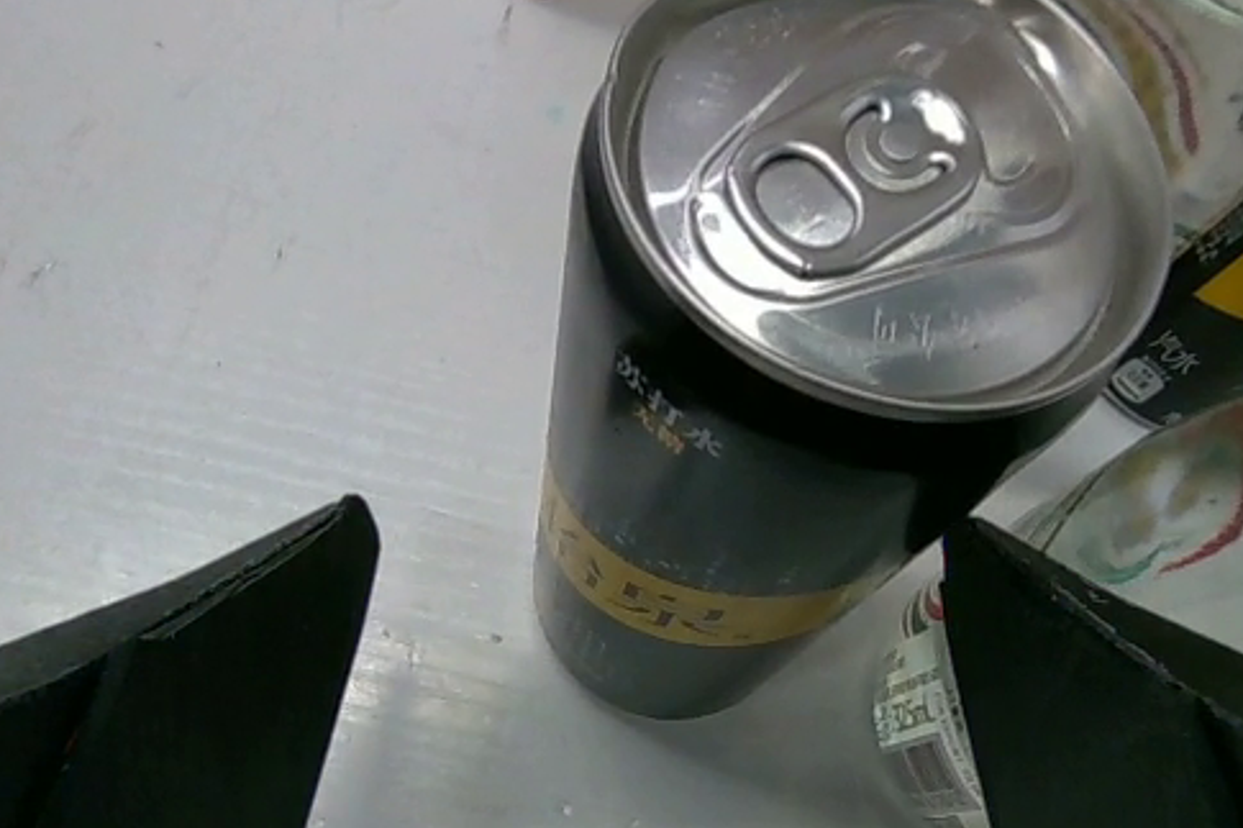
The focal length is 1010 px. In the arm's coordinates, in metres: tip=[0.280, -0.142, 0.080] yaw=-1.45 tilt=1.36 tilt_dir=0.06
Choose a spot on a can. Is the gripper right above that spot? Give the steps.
Can: pixel (870, 234)
Where the gripper would land: (653, 534)
Error right in the image ≈ 0.003 m
Error up in the image ≈ 0.002 m
Image right, in the arm's axes = (cos(yaw), sin(yaw)) = (cos(-1.45), sin(-1.45)) = (0.121, -0.993)
Image up, in the arm's axes = (-sin(yaw), cos(yaw)) = (0.993, 0.121)
Move = error right × image right + error up × image up = 0.003 × (0.121, -0.993) + 0.002 × (0.993, 0.121) = (0.002, -0.003) m
New position = tip + move = (0.280, -0.142) + (0.002, -0.003) = (0.282, -0.145) m
Distance to move = √(0.002² + (-0.003)²) = 0.004 m
Lined up (within 0.02 m)? 0.004 < 0.02, so yes
